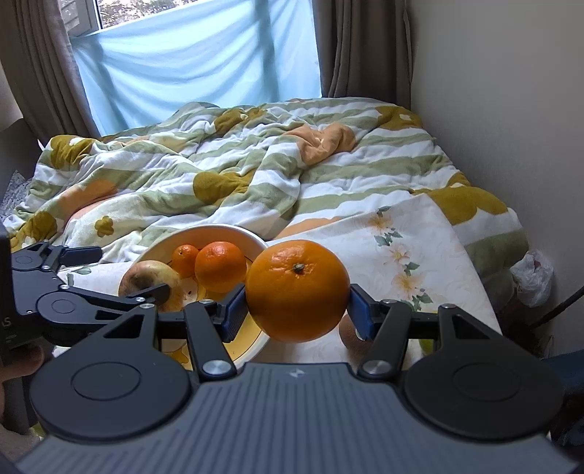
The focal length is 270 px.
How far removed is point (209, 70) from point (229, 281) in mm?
1294

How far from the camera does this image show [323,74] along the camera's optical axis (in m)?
1.183

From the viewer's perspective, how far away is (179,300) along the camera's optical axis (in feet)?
0.801

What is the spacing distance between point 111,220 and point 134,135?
2.016 ft

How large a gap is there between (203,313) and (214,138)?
0.996 metres

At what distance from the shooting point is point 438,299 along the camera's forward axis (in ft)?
0.843

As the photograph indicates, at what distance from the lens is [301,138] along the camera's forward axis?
2.586 feet

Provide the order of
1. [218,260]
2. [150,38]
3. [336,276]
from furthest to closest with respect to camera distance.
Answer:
[150,38]
[218,260]
[336,276]

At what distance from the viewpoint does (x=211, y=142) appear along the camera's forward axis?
949mm

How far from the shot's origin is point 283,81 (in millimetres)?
1286

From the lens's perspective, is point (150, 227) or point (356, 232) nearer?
point (356, 232)

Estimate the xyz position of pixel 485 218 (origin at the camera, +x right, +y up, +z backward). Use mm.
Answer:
(366, 10, -431)

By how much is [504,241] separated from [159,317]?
1.820 feet

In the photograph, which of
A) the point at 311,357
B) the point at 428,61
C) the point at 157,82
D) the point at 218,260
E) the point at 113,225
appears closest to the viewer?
the point at 311,357

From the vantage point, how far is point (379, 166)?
73.0cm

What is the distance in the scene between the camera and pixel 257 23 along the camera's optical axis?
41.37 inches

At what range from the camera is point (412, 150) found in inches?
29.31

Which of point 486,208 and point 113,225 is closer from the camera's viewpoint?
point 486,208

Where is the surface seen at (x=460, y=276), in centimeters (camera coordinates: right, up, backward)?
(18.6, -6.0, -26.4)

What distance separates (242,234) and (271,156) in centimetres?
44.4

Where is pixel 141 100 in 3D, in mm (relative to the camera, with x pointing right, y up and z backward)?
(-842, 673, -1203)

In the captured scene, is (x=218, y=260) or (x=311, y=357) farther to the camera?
(x=218, y=260)

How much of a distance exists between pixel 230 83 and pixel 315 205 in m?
0.984
